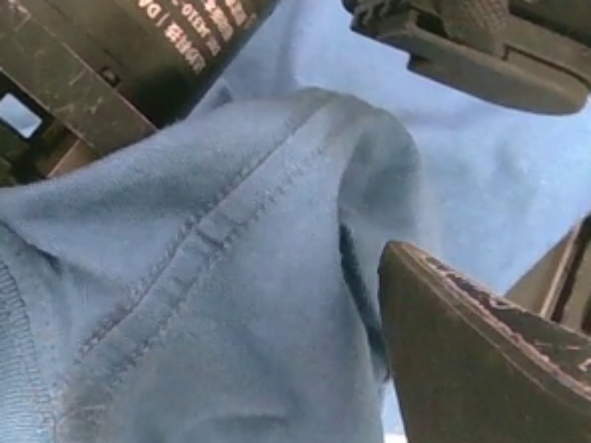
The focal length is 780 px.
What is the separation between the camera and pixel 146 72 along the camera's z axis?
141mm

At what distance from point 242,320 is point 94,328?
0.082 feet

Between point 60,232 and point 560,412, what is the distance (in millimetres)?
76

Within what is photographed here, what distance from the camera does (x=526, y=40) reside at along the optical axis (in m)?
0.169

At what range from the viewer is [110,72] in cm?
13.7

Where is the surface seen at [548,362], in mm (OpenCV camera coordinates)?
(28, 15, 92)

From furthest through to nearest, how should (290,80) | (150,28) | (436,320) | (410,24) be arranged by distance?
(290,80), (410,24), (150,28), (436,320)

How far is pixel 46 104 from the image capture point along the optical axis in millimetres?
124

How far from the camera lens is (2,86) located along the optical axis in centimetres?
13.0

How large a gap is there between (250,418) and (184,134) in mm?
50

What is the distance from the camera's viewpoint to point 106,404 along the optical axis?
122 millimetres

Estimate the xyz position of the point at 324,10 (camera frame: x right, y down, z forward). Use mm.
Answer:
(13, -98, 360)

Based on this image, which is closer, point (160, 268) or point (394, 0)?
point (160, 268)

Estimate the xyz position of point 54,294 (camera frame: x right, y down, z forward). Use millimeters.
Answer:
(-38, 12, 121)

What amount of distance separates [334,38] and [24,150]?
0.814 feet

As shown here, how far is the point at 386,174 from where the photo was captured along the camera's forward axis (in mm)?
154

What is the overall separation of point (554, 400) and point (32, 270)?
77mm

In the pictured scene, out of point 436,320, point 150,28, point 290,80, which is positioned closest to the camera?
point 436,320

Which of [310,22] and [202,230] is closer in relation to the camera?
[202,230]

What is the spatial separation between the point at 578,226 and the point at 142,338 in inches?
12.62

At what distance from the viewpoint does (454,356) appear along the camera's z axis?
0.112 metres

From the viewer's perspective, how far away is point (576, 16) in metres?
0.161
